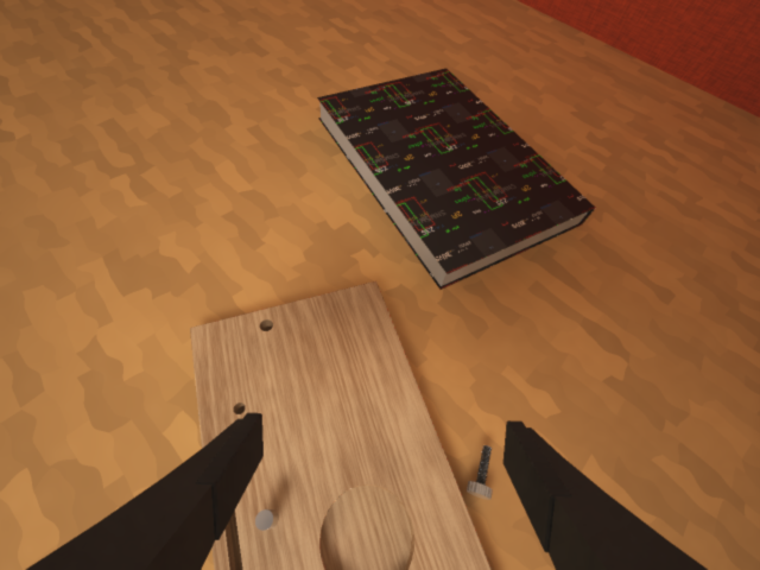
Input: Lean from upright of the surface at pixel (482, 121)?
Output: 90 degrees
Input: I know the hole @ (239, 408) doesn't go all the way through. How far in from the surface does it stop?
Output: 0.3 inches
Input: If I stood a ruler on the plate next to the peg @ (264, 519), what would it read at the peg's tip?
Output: 0.6 inches
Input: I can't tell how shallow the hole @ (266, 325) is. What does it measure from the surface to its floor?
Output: 0.4 inches
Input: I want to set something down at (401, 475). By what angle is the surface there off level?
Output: 0 degrees
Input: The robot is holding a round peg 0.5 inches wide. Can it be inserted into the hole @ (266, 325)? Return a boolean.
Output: False
